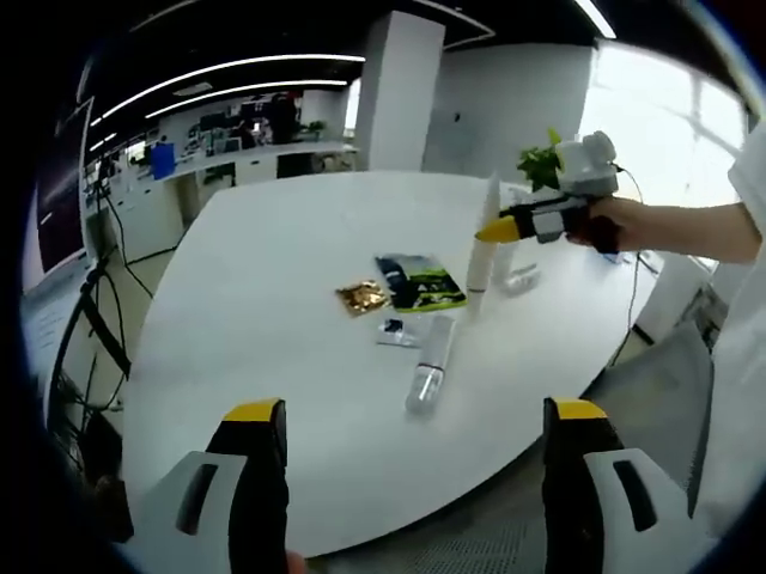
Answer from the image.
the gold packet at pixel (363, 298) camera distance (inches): 14.1
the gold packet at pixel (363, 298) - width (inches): 2.4
